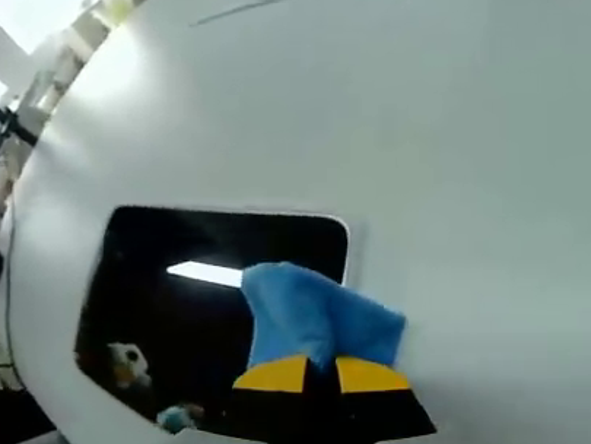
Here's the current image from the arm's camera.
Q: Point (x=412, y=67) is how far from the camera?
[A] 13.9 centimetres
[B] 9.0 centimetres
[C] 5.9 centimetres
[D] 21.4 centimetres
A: D
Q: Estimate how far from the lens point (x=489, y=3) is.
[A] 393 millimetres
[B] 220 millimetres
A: B
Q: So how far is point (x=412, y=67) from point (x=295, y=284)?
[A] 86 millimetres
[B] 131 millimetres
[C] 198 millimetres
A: C
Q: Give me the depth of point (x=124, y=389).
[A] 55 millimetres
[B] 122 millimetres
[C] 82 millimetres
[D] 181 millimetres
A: D
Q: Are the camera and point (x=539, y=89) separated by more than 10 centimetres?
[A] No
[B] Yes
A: B
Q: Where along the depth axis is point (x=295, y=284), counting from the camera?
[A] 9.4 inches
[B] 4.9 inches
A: B
